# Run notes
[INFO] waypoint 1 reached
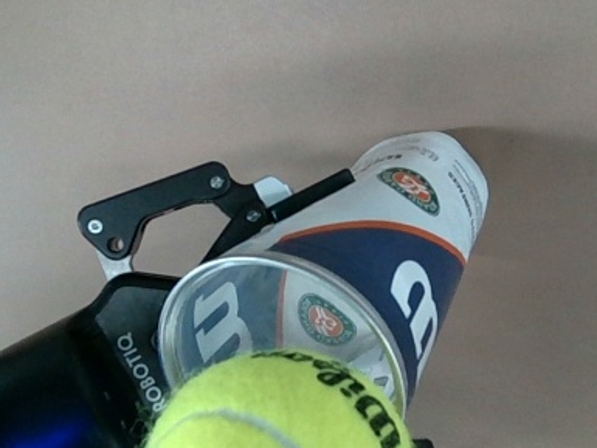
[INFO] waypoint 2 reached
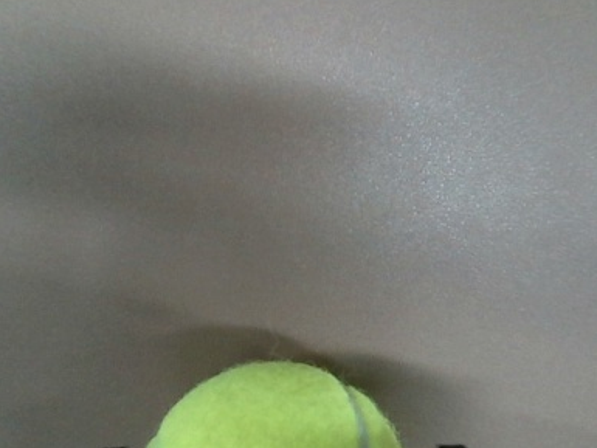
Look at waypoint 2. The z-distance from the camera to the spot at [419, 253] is 166 mm.
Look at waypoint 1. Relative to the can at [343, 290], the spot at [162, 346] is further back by 35 mm.
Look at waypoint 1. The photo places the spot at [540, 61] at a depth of 297 mm.
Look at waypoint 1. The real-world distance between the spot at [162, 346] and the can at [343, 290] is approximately 71 mm.
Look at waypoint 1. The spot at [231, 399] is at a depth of 128 mm.
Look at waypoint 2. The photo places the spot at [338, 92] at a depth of 160 mm.
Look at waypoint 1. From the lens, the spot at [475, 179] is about 295 mm away.
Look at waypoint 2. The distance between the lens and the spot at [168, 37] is 158 mm.
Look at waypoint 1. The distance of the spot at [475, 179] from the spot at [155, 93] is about 241 mm.
